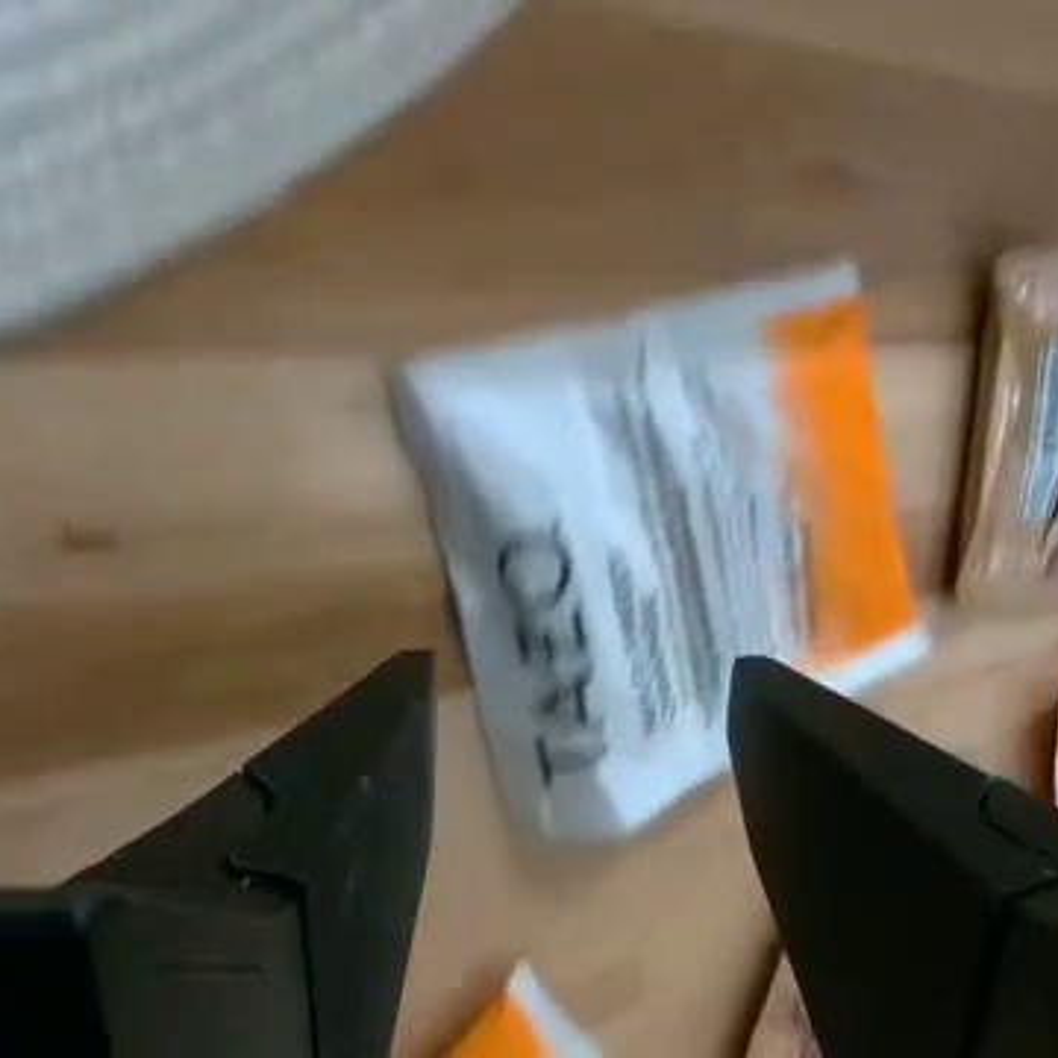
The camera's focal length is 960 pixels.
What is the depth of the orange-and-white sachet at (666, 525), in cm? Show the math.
True size ≈ 6.8 cm
Endpoints: (620, 320), (723, 770)
Size in the image = √((723 − 620)² + (770 − 320)²) = 462 px
Distance from the camera = focal length × true size / size in the image = 960 × 6.8 / 462 = 14.1 cm
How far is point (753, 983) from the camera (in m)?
0.16
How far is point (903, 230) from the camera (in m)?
0.16
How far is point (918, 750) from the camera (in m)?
0.08
